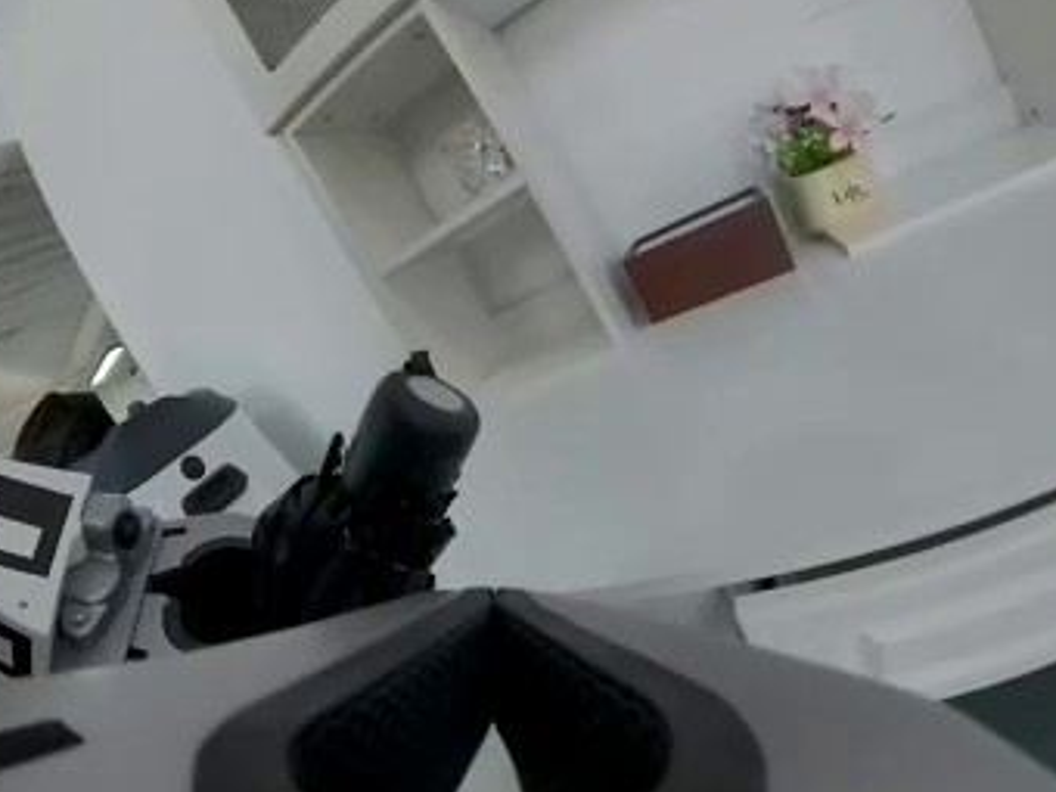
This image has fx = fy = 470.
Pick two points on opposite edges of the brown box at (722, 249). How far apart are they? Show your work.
Real size ~ 20.1 cm
Endpoints: (631, 286), (778, 227)
Size in pixels = sqrt((778 - 631)**2 + (286 - 227)**2) = 158 px
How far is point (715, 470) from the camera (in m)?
0.307
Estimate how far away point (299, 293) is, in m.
1.032
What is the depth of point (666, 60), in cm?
60.7
